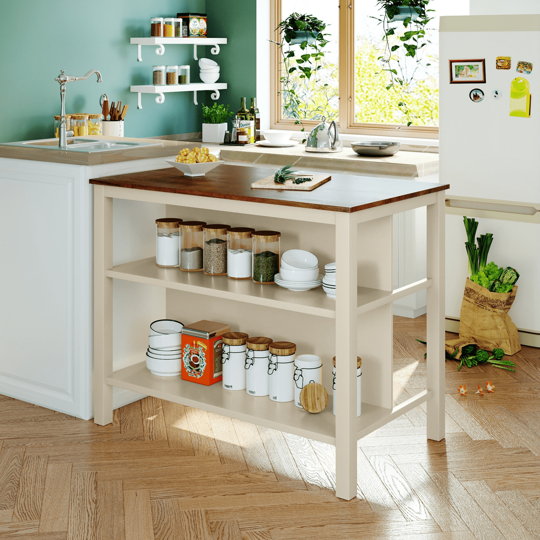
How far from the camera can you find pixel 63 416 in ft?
10.0

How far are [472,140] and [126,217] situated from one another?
6.13 ft

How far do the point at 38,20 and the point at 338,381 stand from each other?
3.21 m

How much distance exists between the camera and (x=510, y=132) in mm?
3707

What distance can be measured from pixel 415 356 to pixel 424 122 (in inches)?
73.7

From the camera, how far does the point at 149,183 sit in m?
2.70

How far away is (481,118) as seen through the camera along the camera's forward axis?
3.78 meters

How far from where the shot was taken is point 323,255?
9.14 ft

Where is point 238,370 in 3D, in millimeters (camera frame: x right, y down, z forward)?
(-117, 380, 2785)

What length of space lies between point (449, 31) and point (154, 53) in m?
2.28

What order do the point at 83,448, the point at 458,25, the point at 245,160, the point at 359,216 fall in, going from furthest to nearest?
the point at 245,160 > the point at 458,25 > the point at 83,448 > the point at 359,216

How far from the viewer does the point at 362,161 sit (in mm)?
4266

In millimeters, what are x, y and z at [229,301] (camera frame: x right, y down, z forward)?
(-170, 130, 3064)

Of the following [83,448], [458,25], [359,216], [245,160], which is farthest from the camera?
[245,160]

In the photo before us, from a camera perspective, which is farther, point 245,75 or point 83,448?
point 245,75

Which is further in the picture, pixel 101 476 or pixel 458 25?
pixel 458 25

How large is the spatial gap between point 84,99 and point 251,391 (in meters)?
2.77

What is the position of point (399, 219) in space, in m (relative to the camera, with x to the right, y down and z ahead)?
(0.74, -0.29, 4.23)

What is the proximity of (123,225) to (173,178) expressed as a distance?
360 millimetres

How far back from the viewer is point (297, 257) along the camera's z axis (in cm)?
269

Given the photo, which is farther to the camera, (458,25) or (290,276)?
(458,25)

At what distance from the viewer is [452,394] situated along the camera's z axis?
3.29 m

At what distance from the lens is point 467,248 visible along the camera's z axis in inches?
153
